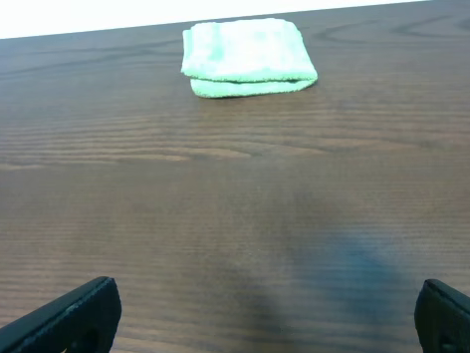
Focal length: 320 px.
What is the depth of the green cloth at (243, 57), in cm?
37.9
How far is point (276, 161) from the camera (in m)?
0.308
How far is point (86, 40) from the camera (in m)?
0.558
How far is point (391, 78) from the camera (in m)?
0.383
